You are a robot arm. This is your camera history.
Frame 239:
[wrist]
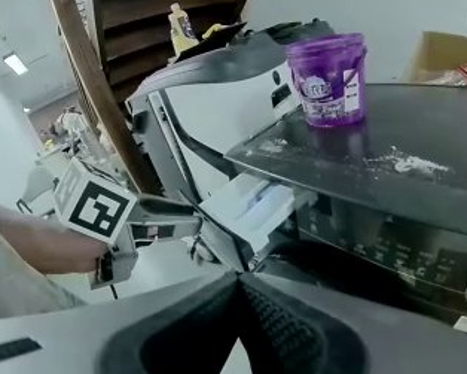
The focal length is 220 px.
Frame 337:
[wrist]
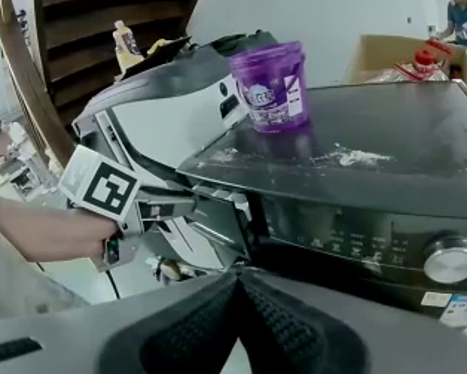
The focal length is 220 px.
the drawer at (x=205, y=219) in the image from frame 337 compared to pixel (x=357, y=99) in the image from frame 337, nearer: the drawer at (x=205, y=219) in the image from frame 337
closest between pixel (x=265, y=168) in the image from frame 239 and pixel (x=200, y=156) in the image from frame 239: pixel (x=265, y=168) in the image from frame 239
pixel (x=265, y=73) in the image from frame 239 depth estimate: 727 mm
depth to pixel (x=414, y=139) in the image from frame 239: 331 mm
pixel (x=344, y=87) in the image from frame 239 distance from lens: 391 mm
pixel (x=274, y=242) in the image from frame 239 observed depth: 502 mm
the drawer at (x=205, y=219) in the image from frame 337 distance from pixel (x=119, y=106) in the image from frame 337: 549 mm
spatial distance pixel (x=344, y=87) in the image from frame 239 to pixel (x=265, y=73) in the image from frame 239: 408 mm
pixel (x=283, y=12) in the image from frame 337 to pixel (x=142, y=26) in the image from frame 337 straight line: 1173 mm
